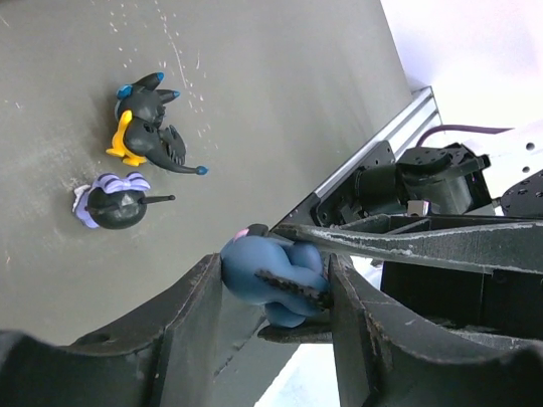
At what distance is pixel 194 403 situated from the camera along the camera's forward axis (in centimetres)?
9.5

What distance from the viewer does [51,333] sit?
0.249m

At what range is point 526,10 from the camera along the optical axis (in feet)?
1.834

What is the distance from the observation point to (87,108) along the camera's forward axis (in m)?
0.281

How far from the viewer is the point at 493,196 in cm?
38.1

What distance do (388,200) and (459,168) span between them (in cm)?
9.3

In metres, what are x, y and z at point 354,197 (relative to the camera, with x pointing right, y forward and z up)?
(0.101, 0.479, 0.007)

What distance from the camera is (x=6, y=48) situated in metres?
0.248

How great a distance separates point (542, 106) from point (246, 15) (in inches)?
19.67

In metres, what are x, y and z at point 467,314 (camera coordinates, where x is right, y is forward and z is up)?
(0.075, 0.147, -0.042)

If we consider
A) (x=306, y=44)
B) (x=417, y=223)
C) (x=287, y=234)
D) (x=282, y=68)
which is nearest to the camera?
(x=287, y=234)

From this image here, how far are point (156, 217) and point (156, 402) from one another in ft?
0.834

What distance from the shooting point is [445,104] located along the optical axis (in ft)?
2.318

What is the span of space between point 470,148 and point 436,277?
0.924ft

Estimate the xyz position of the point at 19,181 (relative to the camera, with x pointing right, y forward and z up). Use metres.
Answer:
(-0.159, 0.246, 0.014)

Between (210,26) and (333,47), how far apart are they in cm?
19.6

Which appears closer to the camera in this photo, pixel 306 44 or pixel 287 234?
pixel 287 234

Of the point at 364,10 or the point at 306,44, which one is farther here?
the point at 364,10

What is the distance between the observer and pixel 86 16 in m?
0.287

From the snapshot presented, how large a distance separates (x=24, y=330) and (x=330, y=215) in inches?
12.22

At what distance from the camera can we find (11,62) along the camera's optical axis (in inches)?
9.84

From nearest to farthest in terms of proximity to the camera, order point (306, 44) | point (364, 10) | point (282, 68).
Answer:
1. point (282, 68)
2. point (306, 44)
3. point (364, 10)

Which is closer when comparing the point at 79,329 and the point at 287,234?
the point at 287,234
